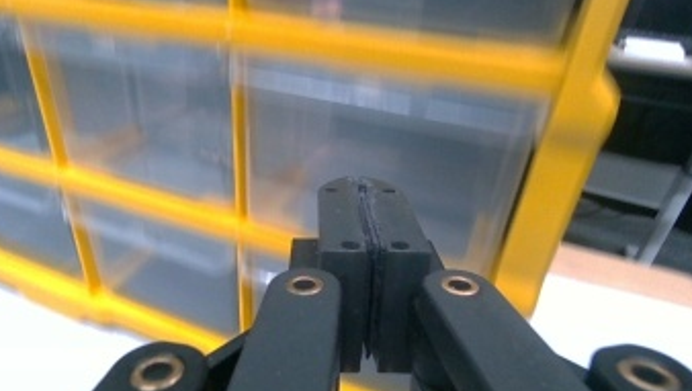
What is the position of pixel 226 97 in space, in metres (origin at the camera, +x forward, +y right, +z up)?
(0.192, -0.052, 0.043)

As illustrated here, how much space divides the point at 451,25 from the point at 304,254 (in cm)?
10.4

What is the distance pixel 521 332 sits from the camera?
0.209 feet

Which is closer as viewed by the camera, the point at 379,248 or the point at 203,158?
the point at 379,248

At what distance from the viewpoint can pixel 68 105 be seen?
0.227m

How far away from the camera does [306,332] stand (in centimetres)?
6.1

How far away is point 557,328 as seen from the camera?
13.54 inches

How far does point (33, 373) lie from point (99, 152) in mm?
151

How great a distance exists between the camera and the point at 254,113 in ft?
0.628

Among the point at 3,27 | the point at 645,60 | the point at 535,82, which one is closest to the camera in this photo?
the point at 535,82

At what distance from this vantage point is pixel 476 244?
0.602 ft

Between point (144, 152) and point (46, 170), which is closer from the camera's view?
point (144, 152)

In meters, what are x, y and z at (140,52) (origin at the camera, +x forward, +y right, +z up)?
(0.194, -0.092, 0.064)

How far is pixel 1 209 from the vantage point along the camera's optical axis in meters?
0.294

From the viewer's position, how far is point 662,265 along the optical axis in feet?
5.181

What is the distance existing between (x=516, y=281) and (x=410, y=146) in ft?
0.219

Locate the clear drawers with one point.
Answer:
(142, 113)

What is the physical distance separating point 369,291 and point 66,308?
299mm
